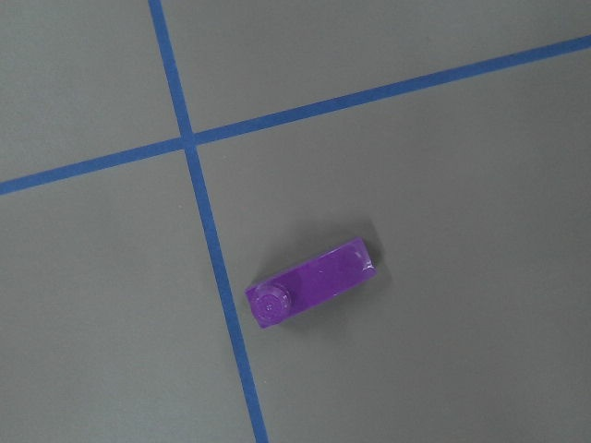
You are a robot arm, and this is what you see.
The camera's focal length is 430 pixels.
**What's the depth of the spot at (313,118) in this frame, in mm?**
Depth: 336 mm.

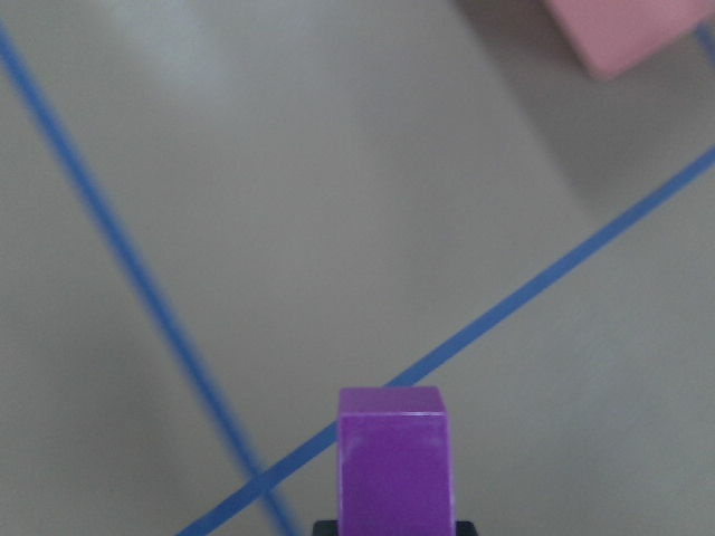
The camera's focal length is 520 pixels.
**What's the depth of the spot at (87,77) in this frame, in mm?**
Depth: 289 mm.

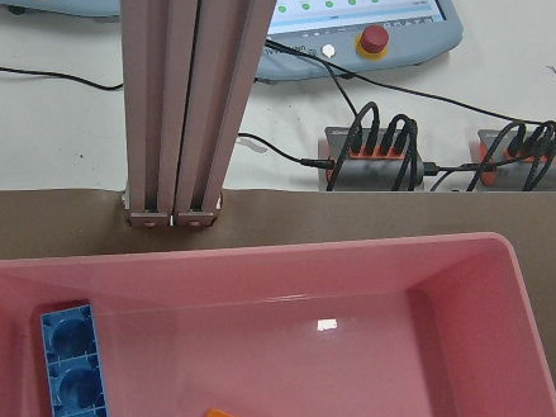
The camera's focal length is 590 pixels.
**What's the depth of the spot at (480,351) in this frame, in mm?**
Depth: 411 mm.

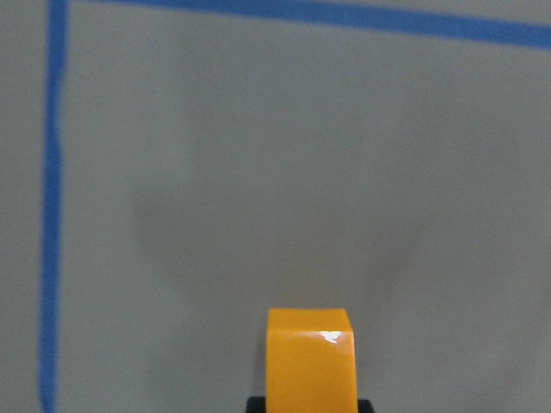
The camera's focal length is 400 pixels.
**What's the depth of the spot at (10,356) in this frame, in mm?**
Depth: 203 mm.

